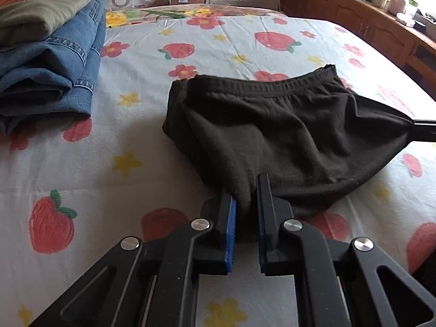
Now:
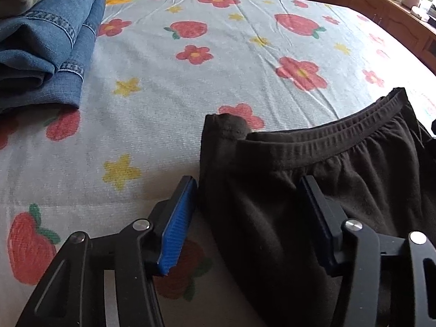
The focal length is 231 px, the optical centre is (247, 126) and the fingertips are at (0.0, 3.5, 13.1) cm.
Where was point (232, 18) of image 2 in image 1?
[216, 38]
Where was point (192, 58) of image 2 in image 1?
[182, 75]
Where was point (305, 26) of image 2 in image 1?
[282, 42]
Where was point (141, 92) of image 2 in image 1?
[141, 103]
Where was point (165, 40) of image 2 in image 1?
[158, 60]
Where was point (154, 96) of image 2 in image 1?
[151, 106]
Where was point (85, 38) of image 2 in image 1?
[92, 59]
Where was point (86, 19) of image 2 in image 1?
[92, 43]
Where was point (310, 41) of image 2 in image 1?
[285, 55]
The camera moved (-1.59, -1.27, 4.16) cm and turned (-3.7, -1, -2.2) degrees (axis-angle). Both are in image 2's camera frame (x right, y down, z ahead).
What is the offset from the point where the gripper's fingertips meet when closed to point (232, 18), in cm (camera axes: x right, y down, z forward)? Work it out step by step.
Match in image 1: (216, 38)
Lens distortion: too large to triangulate
Estimated depth ≈ 28.3 cm
Right of the camera ≈ -1.9 cm
Down from the camera ≈ -14.5 cm
Offset = (right, down, depth) - fingertips = (-1.9, -14.5, 28.3) - (0.0, 3.5, 13.1) = (-1.9, -18.0, 15.2) cm
Between the fingers? no
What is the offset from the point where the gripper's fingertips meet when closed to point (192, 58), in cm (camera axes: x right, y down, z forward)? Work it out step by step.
Match in image 1: (182, 75)
Lens distortion: small
Corrected for the turn = (182, 75) rotated by (3.7, 1, 2.2) degrees = (188, 57)
Shift in x = 188 - 192 = -4 px, too small to triangulate
Estimated depth ≈ 20.7 cm
Right of the camera ≈ -5.1 cm
Down from the camera ≈ -6.4 cm
Offset = (right, down, depth) - fingertips = (-5.1, -6.4, 20.7) - (0.0, 3.5, 13.1) = (-5.1, -9.9, 7.6) cm
Between the fingers? no
